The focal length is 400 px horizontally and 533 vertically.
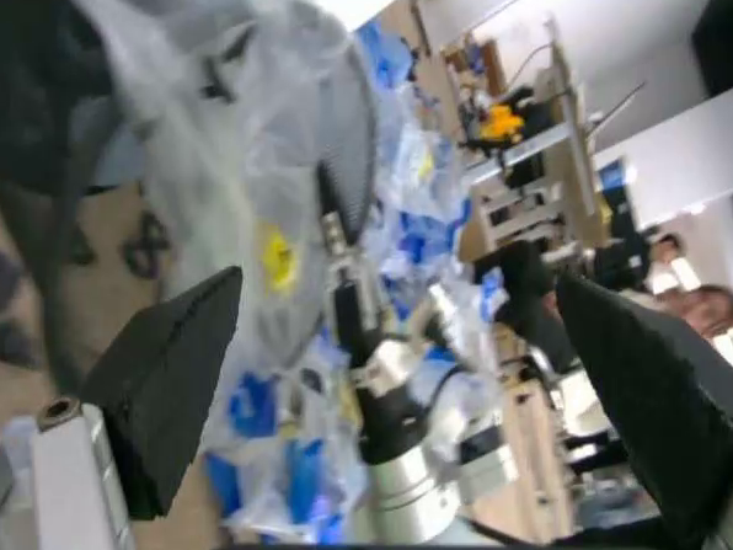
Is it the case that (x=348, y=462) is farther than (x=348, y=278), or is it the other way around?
(x=348, y=462)

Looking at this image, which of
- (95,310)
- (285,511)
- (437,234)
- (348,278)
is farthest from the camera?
(437,234)

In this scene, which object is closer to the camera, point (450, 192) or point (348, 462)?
point (348, 462)

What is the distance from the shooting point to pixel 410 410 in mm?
327

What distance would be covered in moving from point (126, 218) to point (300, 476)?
409 mm

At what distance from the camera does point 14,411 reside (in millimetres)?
436

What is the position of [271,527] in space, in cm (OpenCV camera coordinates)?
(-14.9, 29.7, 62.0)

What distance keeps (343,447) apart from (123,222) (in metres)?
0.46

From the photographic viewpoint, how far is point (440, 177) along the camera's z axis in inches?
45.22

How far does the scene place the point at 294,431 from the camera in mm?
703

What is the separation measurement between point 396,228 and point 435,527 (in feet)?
2.20

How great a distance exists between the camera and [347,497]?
0.69m

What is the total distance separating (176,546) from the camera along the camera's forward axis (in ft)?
1.79

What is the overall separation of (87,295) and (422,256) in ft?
2.42

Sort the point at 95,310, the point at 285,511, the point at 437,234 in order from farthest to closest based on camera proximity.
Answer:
1. the point at 437,234
2. the point at 285,511
3. the point at 95,310

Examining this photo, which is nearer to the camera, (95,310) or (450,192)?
(95,310)

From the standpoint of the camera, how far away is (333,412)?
0.74 meters

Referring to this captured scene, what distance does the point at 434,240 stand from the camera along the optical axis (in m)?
1.06

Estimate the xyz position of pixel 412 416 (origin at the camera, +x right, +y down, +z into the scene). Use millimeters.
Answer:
(38, 87, 328)

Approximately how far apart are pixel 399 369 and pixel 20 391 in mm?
438

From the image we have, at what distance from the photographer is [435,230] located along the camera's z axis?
1.06 meters

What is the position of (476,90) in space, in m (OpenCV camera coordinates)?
(1.083, -1.356, 3.927)

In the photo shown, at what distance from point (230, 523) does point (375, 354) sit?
410 mm
